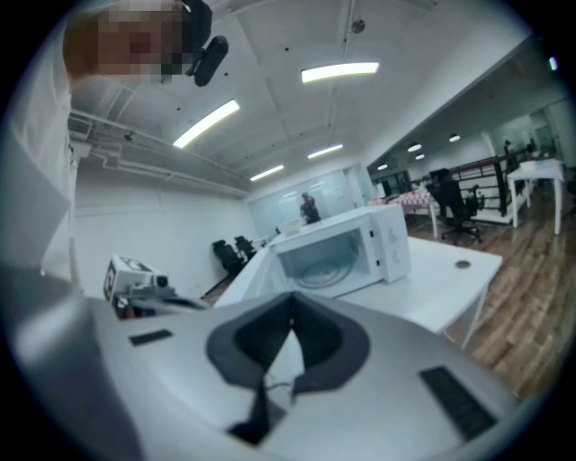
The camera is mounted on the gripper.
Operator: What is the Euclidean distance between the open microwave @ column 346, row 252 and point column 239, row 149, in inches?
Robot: 184.6 inches.
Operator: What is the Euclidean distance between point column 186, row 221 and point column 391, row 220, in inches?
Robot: 148.9 inches.
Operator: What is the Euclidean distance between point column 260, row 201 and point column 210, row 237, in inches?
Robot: 107.5 inches.
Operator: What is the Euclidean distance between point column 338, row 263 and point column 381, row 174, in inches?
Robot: 243.1 inches.
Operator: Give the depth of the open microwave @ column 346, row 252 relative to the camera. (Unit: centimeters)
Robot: 61.7 centimeters.
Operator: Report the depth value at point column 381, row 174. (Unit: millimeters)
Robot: 4988 millimeters.
